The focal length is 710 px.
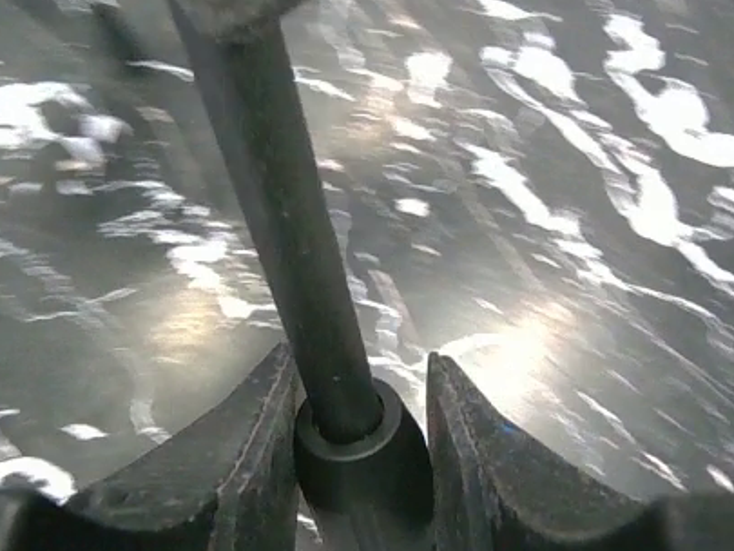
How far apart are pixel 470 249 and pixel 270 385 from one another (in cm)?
16.2

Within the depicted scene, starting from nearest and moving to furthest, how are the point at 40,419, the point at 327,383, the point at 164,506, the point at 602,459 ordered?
the point at 164,506, the point at 327,383, the point at 40,419, the point at 602,459

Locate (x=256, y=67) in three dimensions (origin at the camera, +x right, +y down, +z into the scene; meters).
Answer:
(-0.012, -0.023, 0.080)

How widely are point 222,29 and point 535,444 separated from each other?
0.209 feet

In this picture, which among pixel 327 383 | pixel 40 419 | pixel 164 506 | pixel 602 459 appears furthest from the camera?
pixel 602 459

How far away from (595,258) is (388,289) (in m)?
0.08

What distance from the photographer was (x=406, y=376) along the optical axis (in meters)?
0.26

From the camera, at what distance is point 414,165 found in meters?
0.27

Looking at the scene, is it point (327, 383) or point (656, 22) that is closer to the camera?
point (327, 383)

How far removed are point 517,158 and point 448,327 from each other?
0.07 m

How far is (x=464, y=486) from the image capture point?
8.2 cm

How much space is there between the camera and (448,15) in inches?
10.86

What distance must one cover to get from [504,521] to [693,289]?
245mm

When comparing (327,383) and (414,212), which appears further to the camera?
(414,212)

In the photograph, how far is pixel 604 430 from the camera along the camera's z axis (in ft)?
0.90

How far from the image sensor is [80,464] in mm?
247

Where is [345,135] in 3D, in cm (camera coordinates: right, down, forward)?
(-0.8, -5.3, 26.7)

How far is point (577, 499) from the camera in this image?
7.4cm

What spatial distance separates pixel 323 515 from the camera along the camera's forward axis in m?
0.12

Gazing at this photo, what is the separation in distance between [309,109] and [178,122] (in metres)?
0.05

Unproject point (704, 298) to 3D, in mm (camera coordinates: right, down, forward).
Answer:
(136, 9, 282)

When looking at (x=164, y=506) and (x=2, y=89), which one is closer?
(x=164, y=506)

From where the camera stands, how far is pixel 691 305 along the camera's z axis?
0.28 metres
